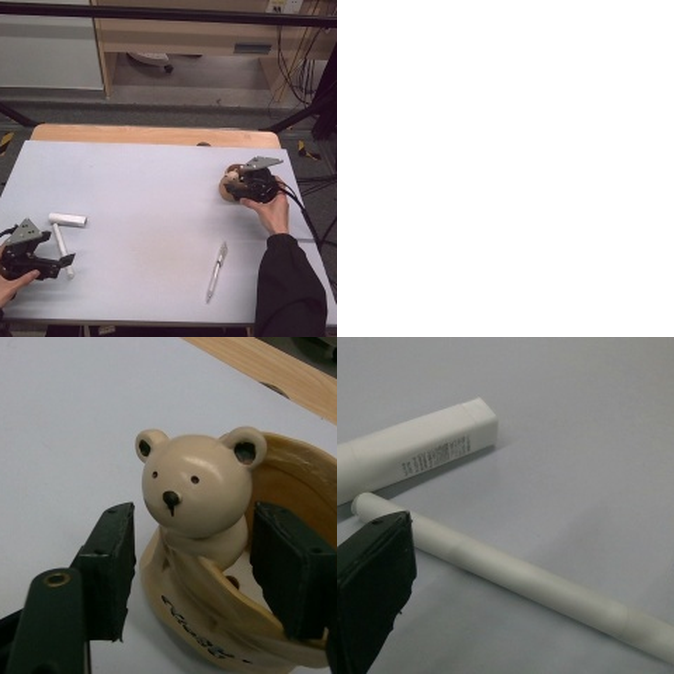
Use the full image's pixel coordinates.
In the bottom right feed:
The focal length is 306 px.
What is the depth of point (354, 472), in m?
0.13
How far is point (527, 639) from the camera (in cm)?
11.5
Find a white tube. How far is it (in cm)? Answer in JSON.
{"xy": [399, 454], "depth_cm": 13.4}
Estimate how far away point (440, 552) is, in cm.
12.3
